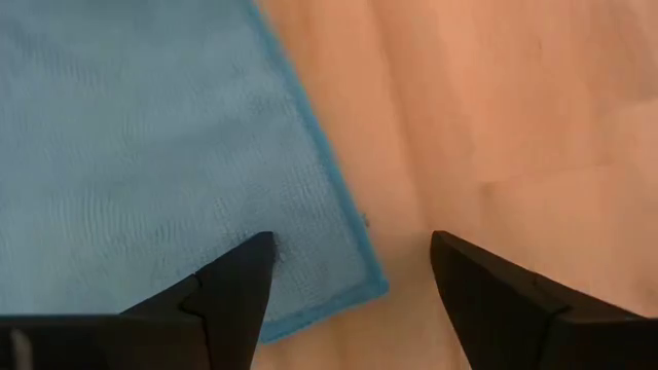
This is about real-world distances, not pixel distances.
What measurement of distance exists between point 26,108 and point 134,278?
3.25 inches

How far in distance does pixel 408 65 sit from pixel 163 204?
0.339 feet

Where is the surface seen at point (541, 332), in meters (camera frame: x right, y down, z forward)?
(0.040, 0.027, 0.061)

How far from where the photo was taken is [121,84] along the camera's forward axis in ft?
0.43

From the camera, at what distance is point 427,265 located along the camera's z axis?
110mm

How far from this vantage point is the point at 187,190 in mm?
120

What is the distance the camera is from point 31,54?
5.30 inches

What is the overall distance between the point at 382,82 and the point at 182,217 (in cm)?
8.8

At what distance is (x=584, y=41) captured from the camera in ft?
0.41

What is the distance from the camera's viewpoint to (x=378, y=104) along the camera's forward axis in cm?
12.3

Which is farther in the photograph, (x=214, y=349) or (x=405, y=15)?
(x=405, y=15)

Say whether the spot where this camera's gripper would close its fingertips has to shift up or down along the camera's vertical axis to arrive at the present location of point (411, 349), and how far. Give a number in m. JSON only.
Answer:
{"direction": "down", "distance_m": 0.033}

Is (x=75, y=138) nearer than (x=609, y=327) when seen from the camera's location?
No

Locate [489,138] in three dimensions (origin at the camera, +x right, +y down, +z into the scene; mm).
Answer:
(58, -18, 118)

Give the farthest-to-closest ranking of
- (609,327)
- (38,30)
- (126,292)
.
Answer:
(38,30) > (126,292) > (609,327)

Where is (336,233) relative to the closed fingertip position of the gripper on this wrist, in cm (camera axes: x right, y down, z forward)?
(-0.7, -0.3, 0.5)

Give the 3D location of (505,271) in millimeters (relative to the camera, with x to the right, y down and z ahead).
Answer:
(41, 19, 76)

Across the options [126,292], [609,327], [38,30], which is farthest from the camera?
[38,30]

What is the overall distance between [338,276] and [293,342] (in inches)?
1.00

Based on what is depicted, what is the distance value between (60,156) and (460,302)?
0.484 feet

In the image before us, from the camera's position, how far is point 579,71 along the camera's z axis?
0.398 feet

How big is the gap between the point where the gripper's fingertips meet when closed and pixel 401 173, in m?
0.03

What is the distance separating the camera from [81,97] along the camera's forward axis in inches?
5.10

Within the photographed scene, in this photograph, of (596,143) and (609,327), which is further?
(596,143)

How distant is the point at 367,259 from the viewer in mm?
111

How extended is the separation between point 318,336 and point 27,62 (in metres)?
0.16

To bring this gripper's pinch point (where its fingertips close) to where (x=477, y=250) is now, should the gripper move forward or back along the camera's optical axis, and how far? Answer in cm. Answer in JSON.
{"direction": "back", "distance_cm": 1.8}
